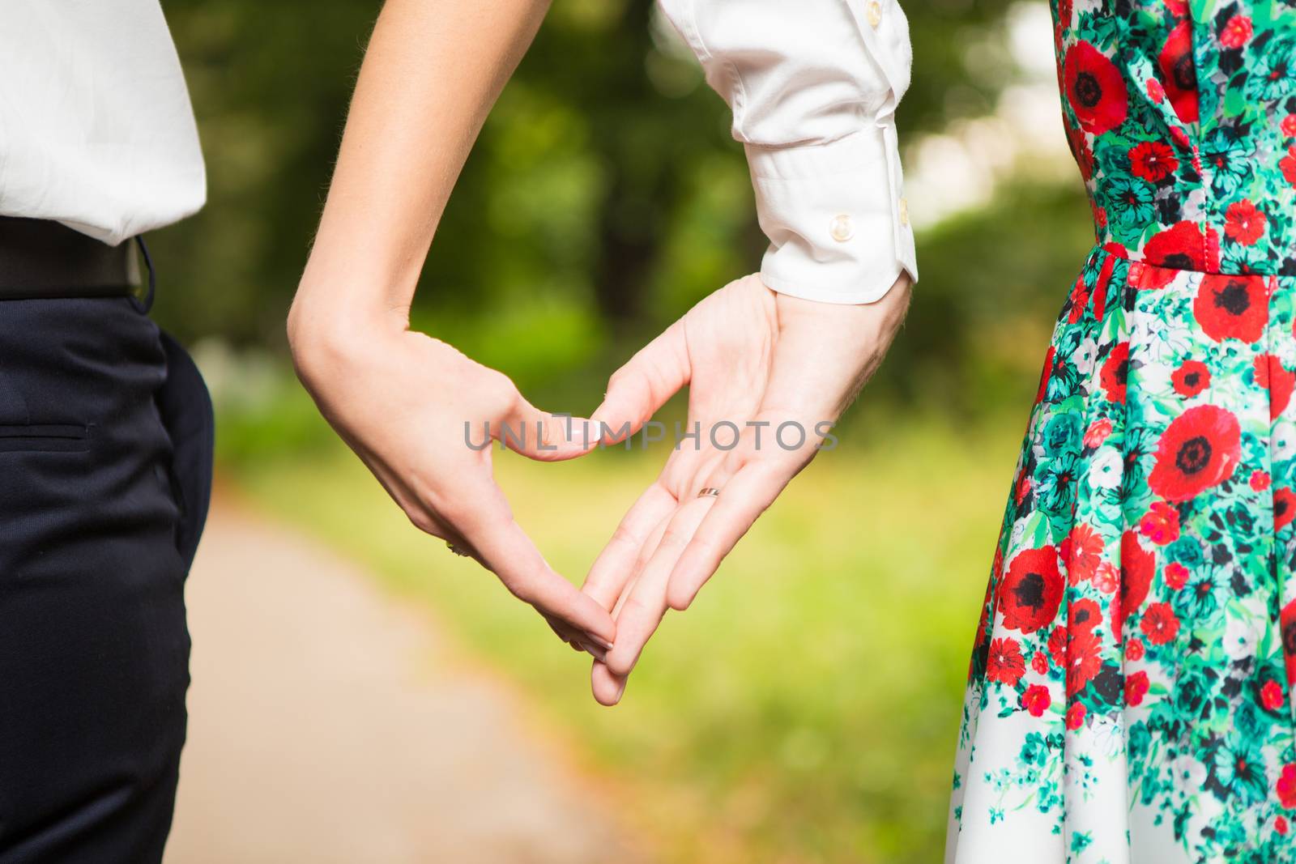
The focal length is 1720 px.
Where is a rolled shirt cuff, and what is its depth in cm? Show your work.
Position in the image: (833, 216)
Opposite edges: (816, 144), (854, 302)
Size in the image = √((854 - 816)² + (302 - 144)²) = 163 px
Physical size ≈ 6.5 cm
Distance from the camera = focal length × physical size / size in the image = 1720 × 6.5 / 163 = 68.6 cm
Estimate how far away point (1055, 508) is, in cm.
61.6
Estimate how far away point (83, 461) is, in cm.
64.7
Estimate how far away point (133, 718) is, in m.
0.66
